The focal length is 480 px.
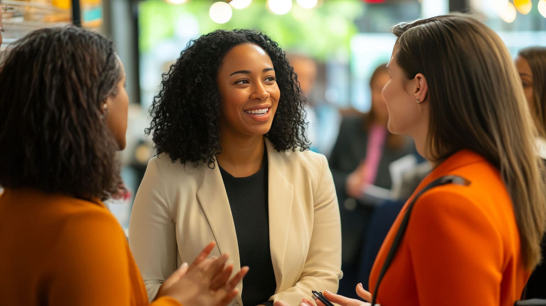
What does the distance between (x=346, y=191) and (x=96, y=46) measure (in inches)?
98.4

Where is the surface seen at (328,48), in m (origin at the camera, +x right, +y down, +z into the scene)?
(0.81, -1.51, 6.98)

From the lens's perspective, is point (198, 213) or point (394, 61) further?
point (198, 213)

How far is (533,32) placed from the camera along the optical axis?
12.8 feet

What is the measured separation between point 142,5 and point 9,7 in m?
3.88

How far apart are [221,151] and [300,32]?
5.41m

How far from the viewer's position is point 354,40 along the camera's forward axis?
21.1ft

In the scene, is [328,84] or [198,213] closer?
[198,213]

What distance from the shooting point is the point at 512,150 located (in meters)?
1.23

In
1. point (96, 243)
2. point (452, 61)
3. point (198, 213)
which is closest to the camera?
point (96, 243)

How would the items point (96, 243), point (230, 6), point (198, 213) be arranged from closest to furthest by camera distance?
1. point (96, 243)
2. point (198, 213)
3. point (230, 6)

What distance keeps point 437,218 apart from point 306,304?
0.57 m

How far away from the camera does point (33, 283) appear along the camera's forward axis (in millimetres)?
1045

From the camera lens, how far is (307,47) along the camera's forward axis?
7.15 metres

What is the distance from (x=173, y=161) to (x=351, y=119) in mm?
2081

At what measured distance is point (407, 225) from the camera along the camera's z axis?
1242mm

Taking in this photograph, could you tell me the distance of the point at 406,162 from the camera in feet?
11.0

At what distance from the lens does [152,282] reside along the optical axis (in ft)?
5.46

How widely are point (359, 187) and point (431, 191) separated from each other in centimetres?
219

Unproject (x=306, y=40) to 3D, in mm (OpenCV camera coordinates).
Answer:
(490, -1639, 7023)

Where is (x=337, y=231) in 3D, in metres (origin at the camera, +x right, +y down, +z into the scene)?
(0.25, 0.31, 1.90)

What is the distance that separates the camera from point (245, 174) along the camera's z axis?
187 cm
